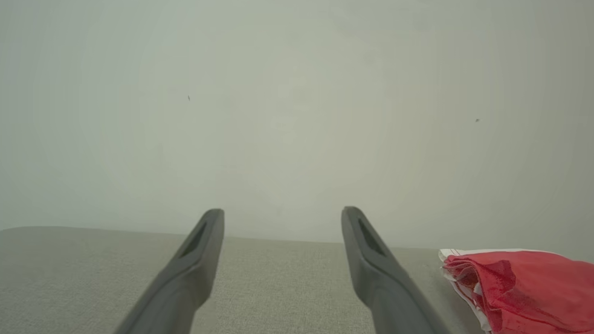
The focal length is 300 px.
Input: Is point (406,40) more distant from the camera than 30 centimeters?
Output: yes
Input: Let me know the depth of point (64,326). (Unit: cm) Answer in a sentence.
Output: From the lens, point (64,326) is about 28.6 centimeters away.
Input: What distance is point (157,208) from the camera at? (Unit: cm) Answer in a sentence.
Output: Point (157,208) has a depth from the camera of 70.3 centimeters.
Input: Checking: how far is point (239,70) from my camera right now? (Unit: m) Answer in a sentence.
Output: The camera sees point (239,70) at a depth of 0.617 meters.
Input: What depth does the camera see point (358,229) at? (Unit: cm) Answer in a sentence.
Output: The distance between the lens and point (358,229) is 10.0 centimeters.
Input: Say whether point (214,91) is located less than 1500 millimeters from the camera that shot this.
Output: yes
